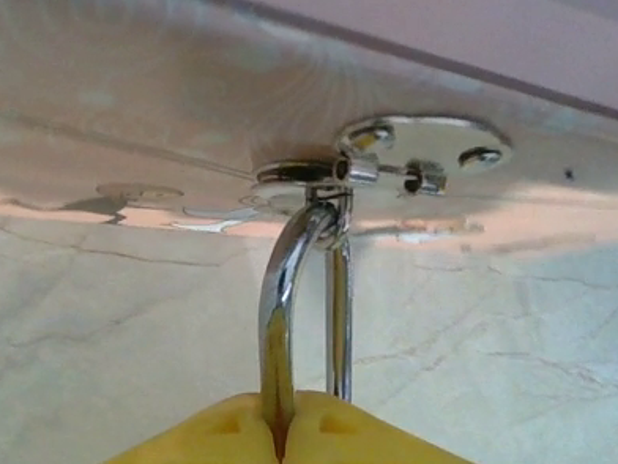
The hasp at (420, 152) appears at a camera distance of 7 centimetres.
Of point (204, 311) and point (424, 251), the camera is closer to point (204, 311).
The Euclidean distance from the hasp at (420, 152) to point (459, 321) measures 11 centimetres.
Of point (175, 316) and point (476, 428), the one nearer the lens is point (175, 316).
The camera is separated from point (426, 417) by 16 centimetres.
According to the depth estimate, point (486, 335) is 18 centimetres from the camera.
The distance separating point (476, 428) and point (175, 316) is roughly 9 centimetres.
